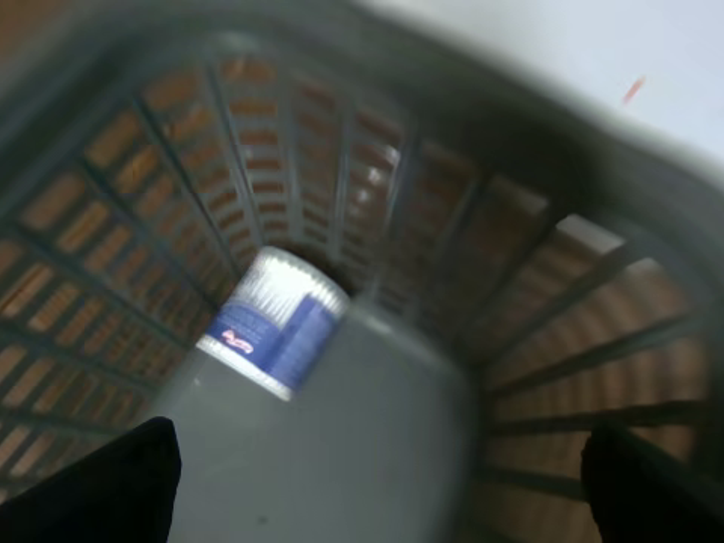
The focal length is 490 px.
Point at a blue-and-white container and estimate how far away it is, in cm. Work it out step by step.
Location: (269, 334)
Endpoints: (242, 374), (312, 266)
Size in the image = √((312 − 242)² + (374 − 266)²) = 129 px
True size ≈ 8.6 cm
Distance from the camera = focal length × true size / size in the image = 490 × 8.6 / 129 = 32.7 cm
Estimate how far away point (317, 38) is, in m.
0.21
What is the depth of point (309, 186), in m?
0.30
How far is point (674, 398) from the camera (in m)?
0.21
